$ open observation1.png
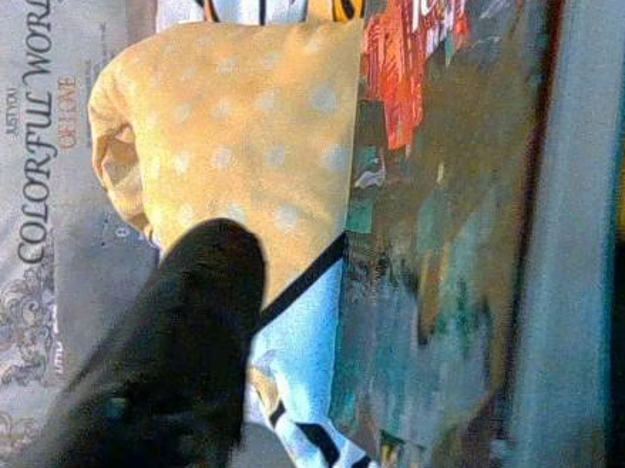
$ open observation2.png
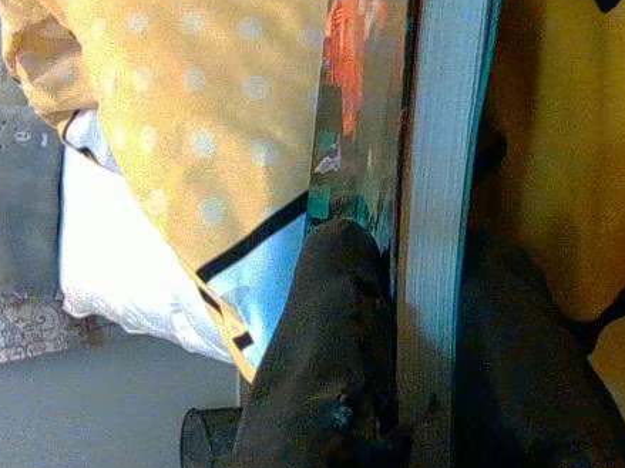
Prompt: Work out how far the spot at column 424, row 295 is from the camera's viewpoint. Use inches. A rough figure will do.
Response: 3 inches

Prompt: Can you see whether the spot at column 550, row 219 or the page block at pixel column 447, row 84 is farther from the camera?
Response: The spot at column 550, row 219

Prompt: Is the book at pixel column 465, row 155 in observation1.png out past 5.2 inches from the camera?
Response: Nope

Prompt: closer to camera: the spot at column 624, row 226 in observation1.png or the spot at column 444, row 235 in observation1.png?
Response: The spot at column 624, row 226 in observation1.png

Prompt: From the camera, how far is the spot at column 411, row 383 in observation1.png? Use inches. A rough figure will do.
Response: 5 inches

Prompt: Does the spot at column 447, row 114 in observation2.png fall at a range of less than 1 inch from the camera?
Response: Nope

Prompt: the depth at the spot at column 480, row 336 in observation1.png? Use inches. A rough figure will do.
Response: 3 inches

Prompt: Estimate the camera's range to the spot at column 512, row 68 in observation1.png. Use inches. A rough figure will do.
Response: 3 inches

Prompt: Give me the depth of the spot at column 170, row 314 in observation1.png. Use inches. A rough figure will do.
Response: 3 inches

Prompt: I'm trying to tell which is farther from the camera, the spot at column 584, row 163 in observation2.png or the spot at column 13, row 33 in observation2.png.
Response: The spot at column 13, row 33 in observation2.png

